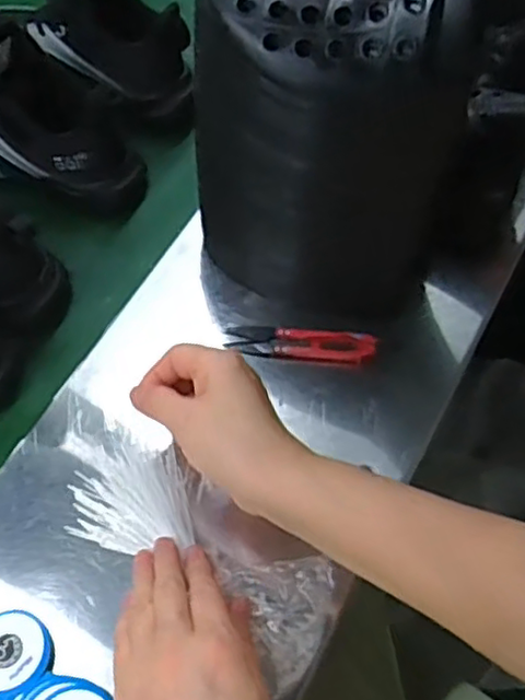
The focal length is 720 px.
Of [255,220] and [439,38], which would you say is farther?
[255,220]

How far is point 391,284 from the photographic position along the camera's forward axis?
49.5 cm

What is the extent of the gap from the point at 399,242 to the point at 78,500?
0.854ft

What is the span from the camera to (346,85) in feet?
1.30

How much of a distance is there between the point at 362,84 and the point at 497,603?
0.27m

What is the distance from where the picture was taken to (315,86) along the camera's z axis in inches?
15.81

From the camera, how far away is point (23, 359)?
1.734ft

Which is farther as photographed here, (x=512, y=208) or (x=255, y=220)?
(x=512, y=208)

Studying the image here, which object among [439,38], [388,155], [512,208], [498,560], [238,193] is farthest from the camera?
[512,208]

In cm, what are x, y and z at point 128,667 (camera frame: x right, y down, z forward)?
(-7.0, 16.5, 35.6)

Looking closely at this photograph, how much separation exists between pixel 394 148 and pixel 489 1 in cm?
32.8

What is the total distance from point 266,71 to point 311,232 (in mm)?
109

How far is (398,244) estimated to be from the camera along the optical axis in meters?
0.47

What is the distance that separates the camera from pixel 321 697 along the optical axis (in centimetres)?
47.1

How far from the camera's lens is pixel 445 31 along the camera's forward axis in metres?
0.37

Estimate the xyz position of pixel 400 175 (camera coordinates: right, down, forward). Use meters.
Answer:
(0.078, -0.098, 0.427)

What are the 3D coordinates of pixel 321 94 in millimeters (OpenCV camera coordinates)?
(31, -136, 405)

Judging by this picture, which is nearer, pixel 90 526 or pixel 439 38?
pixel 439 38

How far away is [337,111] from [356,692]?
0.38 m

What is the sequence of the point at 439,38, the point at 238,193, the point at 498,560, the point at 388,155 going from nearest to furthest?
the point at 498,560
the point at 439,38
the point at 388,155
the point at 238,193

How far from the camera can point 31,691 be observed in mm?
378

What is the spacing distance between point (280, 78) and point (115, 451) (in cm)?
24.3

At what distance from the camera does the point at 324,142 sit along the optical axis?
1.408 feet
